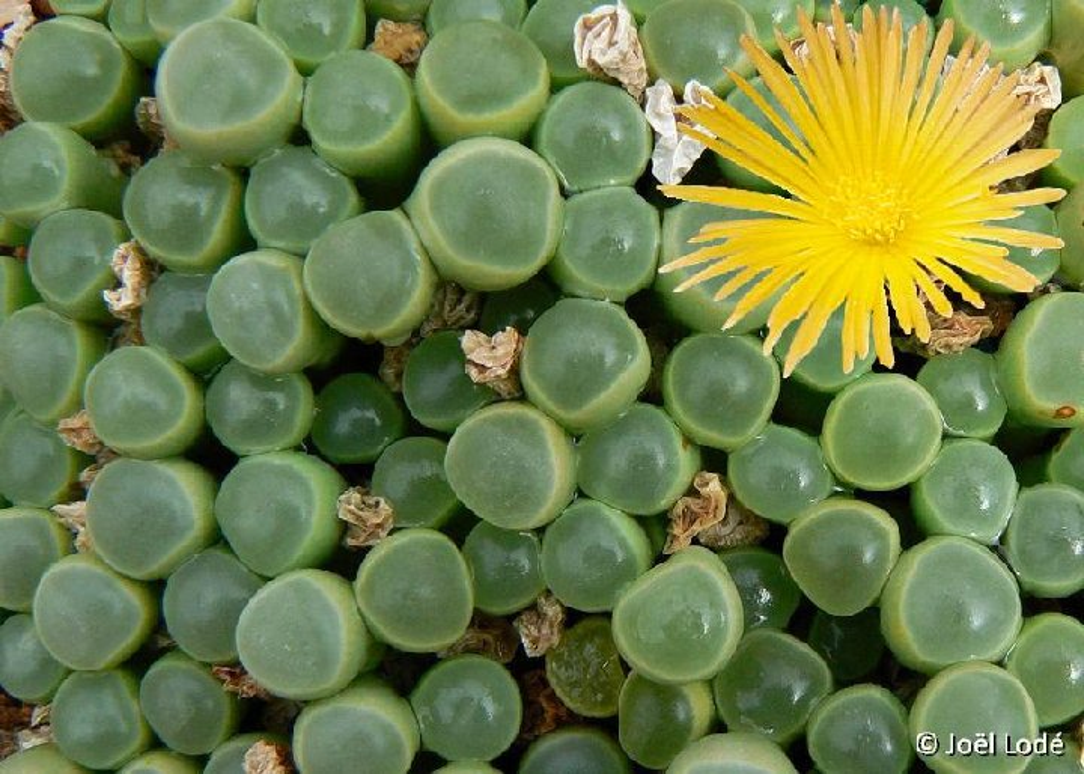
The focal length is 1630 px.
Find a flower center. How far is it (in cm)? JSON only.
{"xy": [869, 210], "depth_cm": 15.8}
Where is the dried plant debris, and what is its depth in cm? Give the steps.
Position in the image: (962, 327)
Edges: (901, 348), (1015, 307)
Apparent size = sqrt((1015 - 901)^2 + (348 - 307)^2) = 121 px
True size: about 1.2 cm
Depth = focal length * true size / apparent size = 1630 * 1.2 / 121 = 16.2 cm
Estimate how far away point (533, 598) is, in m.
0.157
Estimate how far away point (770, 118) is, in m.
0.156
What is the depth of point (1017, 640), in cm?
15.1
